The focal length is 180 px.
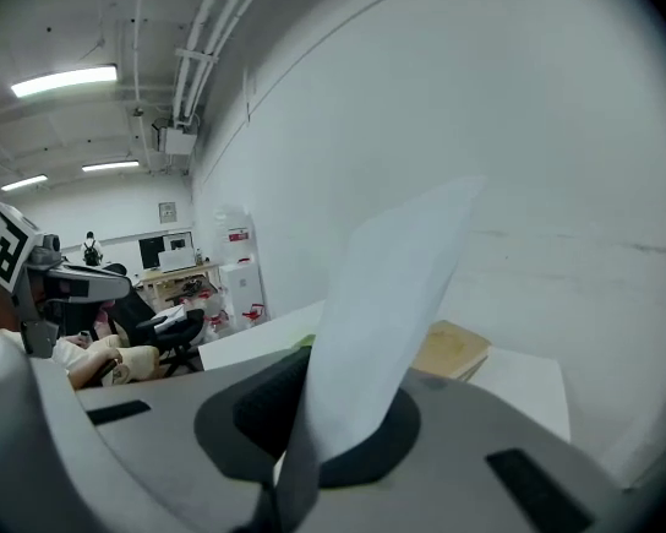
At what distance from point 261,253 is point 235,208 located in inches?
17.62

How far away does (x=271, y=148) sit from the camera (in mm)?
1089

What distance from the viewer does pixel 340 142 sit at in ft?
2.38

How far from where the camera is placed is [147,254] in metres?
2.03

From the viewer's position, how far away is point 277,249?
1247 millimetres

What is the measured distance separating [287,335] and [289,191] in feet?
2.68

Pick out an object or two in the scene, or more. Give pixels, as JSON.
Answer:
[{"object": "paper", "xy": [389, 297]}]

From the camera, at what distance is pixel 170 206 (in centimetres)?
380.3

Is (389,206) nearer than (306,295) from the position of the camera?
Yes

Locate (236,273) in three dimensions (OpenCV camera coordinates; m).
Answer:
(-0.785, 0.064, 1.388)

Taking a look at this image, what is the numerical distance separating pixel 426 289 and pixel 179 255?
2781 millimetres

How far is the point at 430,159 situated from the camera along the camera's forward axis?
51.3 centimetres

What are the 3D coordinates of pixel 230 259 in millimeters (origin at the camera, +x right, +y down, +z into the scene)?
(-866, -60, 1423)

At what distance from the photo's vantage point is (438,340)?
0.40 metres

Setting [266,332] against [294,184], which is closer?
[266,332]

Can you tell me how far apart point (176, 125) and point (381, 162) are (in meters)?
3.20

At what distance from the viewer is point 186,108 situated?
4.584ft
